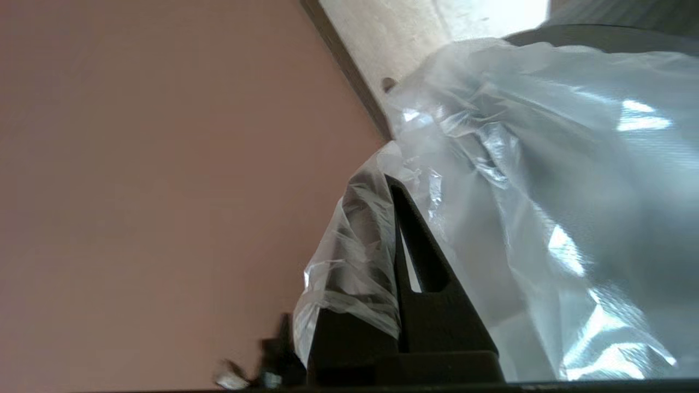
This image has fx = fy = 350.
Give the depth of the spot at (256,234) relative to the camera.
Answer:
805 mm
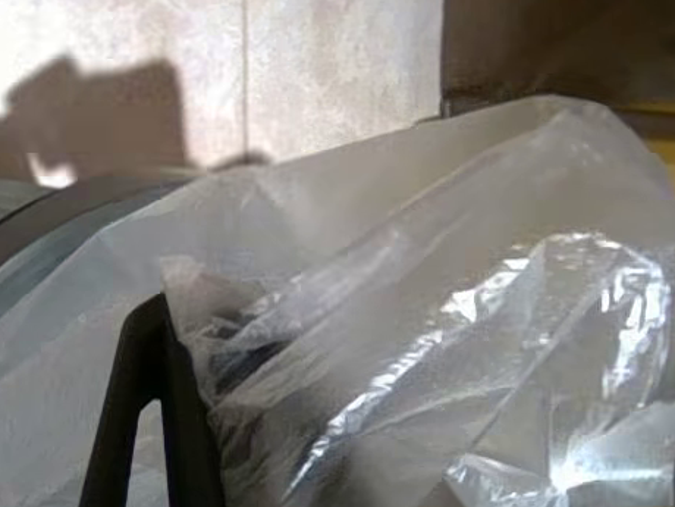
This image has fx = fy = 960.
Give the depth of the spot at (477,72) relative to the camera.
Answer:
869 mm
